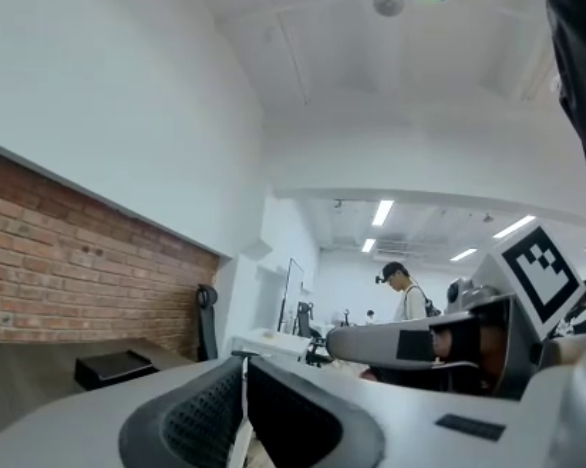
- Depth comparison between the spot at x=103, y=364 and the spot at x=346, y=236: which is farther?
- the spot at x=346, y=236
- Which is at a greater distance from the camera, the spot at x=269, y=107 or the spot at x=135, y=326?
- the spot at x=269, y=107
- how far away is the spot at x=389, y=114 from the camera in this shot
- about 1.98 m
